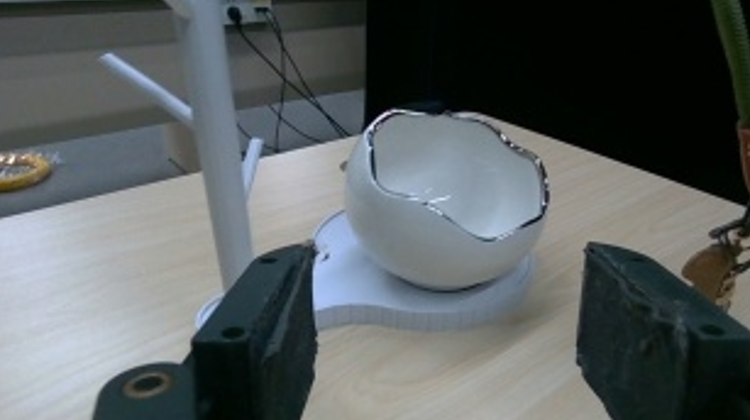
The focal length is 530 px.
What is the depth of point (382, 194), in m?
0.31
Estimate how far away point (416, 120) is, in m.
0.36
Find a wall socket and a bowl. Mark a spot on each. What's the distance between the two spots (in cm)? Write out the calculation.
Wall socket: at (250, 6), depth ≈ 156.5 cm
Bowl: at (445, 189), depth ≈ 40.2 cm
Offset in the image plane ≈ 83.0 cm
Depth offset = 156.5 − 40.2 = 116.3 cm
Straight-line distance = √(offset in the image plane² + depth offset²) = √(83.0² + 116.3²) = 142.9 cm
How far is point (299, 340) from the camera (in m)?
0.09
